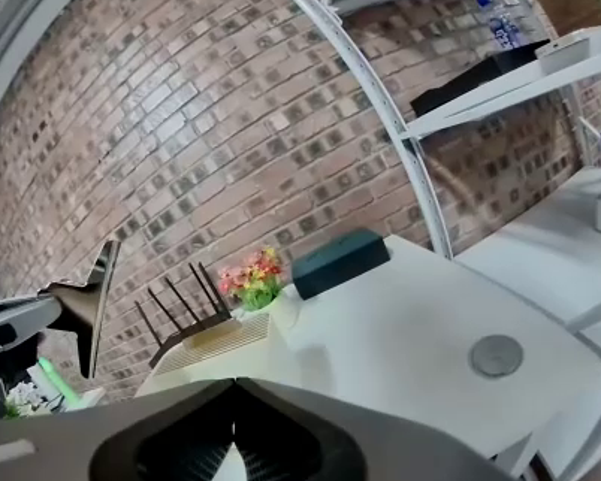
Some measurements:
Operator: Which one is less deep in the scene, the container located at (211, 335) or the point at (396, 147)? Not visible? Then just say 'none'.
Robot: the container located at (211, 335)
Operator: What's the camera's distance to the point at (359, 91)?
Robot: 61.2 centimetres
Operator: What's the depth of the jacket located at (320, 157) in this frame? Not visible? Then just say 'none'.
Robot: none
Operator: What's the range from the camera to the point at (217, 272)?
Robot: 69.4 centimetres
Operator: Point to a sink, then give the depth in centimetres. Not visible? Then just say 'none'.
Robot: none
